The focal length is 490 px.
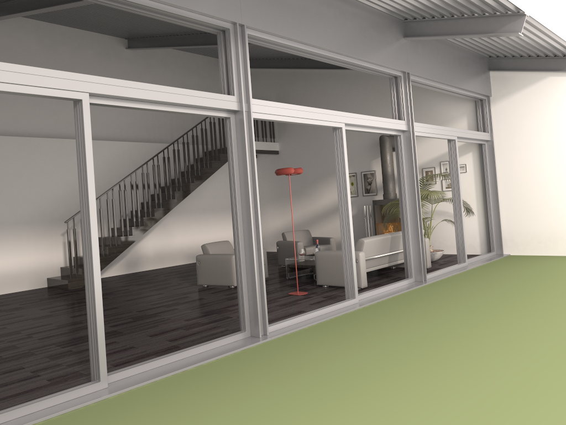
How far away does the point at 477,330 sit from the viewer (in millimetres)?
4463

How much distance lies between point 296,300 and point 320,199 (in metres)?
6.24

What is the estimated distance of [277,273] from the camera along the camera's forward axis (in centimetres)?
923

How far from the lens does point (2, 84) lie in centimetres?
326

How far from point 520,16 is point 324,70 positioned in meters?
6.58

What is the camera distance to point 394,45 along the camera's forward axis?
6.92 m

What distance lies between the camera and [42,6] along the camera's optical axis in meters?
8.12

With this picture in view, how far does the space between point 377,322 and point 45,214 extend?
24.9 ft

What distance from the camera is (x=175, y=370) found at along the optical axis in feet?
12.8

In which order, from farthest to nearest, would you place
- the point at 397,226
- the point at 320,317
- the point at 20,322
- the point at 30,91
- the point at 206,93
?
1. the point at 397,226
2. the point at 20,322
3. the point at 320,317
4. the point at 206,93
5. the point at 30,91

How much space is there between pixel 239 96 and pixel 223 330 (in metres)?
2.44

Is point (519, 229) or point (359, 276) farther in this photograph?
point (519, 229)

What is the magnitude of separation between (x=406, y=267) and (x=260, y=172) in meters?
7.43

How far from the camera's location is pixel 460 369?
3.51 metres

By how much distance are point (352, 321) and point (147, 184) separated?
21.8 ft

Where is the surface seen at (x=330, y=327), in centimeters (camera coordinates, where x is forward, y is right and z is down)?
(495, 48, 136)

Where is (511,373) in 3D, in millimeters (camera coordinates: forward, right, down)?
(3371, 1569, 1235)

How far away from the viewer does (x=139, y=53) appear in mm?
12827

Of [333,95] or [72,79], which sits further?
[333,95]

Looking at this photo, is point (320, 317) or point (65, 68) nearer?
point (320, 317)

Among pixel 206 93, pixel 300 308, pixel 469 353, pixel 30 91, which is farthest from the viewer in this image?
pixel 300 308

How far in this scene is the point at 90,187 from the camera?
143 inches

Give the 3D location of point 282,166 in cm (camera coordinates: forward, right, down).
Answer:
(1341, -1, -74)
